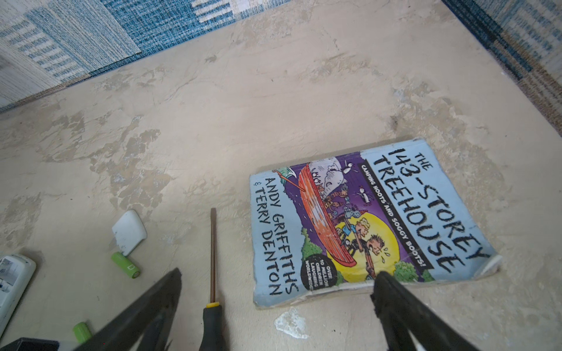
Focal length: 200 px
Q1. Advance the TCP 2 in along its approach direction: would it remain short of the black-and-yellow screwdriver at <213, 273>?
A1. Yes.

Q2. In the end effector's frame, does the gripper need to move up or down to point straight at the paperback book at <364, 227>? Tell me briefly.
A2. Move the gripper down.

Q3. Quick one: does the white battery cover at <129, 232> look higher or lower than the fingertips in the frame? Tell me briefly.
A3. The white battery cover at <129, 232> is higher in the frame.

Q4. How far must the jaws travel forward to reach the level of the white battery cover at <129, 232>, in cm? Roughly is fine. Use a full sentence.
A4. Along the tool axis, the white battery cover at <129, 232> sits beyond the tool tip by 14 cm.

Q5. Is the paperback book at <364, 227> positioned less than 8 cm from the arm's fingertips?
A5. No.

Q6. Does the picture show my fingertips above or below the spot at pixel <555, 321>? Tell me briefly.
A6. In the picture, the fingertips are above the spot at pixel <555, 321>.

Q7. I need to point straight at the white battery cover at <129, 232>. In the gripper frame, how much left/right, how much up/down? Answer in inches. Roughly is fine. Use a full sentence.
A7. The gripper should go 8 in to the left and 4 in down.

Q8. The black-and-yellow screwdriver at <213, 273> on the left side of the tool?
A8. Yes.

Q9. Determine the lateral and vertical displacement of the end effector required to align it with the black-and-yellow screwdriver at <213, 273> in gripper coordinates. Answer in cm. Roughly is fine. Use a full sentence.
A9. It's 7 cm to the left and 11 cm down in the gripper's frame.

